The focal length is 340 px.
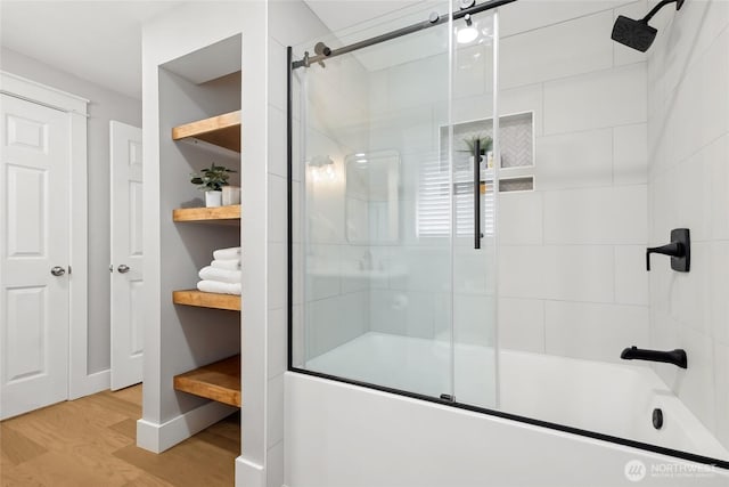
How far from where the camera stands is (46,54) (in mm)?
2227

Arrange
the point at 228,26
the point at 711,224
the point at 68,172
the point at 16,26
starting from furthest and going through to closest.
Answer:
the point at 68,172 → the point at 16,26 → the point at 228,26 → the point at 711,224

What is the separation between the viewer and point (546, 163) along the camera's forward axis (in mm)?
1905

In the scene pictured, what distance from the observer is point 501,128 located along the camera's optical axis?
2062 mm

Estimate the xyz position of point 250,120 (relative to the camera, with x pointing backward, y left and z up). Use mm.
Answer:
(-1562, 530, 569)

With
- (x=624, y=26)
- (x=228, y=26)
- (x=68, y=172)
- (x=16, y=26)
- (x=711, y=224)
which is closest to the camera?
(x=711, y=224)

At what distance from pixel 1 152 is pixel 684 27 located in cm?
362

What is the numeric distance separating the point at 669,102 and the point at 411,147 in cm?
106

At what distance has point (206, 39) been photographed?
168cm

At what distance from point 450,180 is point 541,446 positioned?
967 mm

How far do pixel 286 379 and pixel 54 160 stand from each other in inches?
92.6

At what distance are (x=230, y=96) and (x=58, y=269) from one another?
1750 mm

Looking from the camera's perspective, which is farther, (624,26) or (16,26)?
(16,26)

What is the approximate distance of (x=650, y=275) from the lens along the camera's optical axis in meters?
1.65

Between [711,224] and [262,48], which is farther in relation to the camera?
[262,48]

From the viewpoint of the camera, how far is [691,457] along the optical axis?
3.07 ft

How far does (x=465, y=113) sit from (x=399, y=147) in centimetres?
32

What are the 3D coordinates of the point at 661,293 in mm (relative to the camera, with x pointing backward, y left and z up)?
(-1512, -1330, -225)

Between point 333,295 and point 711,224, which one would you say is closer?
point 711,224

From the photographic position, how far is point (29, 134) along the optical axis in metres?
2.28

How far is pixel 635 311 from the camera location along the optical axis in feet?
5.64

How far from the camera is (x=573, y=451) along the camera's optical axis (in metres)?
1.04

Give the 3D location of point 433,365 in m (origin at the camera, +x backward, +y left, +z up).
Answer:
(-1.37, -0.28, -0.50)
